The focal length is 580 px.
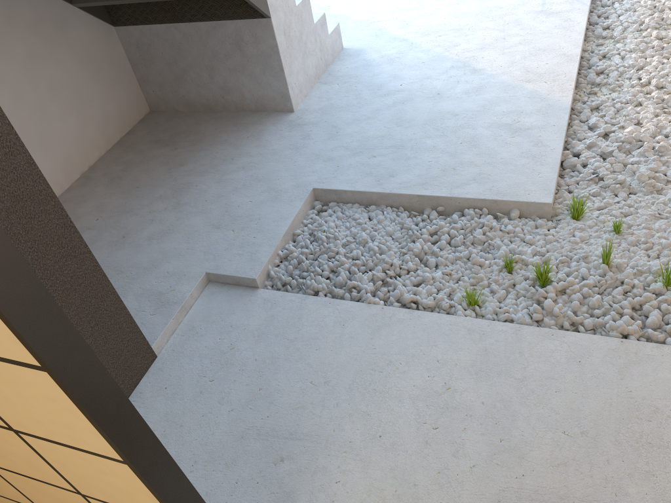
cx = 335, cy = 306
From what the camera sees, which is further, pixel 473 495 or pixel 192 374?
pixel 192 374

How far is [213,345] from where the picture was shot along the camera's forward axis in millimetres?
2463

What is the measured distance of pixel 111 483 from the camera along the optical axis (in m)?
1.11

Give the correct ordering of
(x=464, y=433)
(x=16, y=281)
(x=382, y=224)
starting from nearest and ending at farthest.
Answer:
1. (x=16, y=281)
2. (x=464, y=433)
3. (x=382, y=224)

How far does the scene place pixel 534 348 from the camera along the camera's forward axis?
7.07ft

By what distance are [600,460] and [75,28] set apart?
3.59 m

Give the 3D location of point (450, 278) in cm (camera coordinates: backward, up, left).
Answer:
(-252, 12, -50)

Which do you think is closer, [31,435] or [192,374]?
[31,435]

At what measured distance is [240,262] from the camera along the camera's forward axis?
2.73 metres

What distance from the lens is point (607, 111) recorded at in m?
3.23

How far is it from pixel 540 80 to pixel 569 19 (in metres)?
0.88

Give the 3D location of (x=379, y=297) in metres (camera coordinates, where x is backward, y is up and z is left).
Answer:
(-2.50, 0.04, -0.19)

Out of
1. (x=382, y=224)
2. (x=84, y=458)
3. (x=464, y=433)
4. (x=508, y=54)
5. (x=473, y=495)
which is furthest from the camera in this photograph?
(x=508, y=54)

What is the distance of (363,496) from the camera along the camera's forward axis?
187 cm

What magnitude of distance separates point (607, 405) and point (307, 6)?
303 cm

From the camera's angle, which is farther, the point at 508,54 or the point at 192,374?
the point at 508,54

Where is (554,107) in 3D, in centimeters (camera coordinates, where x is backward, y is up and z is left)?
(-318, 110, -121)

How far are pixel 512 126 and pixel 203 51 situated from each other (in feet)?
6.37

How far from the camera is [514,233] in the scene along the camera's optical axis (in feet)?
8.66

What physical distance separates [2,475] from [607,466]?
5.58ft

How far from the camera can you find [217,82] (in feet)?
12.3

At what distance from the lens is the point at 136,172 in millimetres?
3517

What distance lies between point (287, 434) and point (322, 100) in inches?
96.1
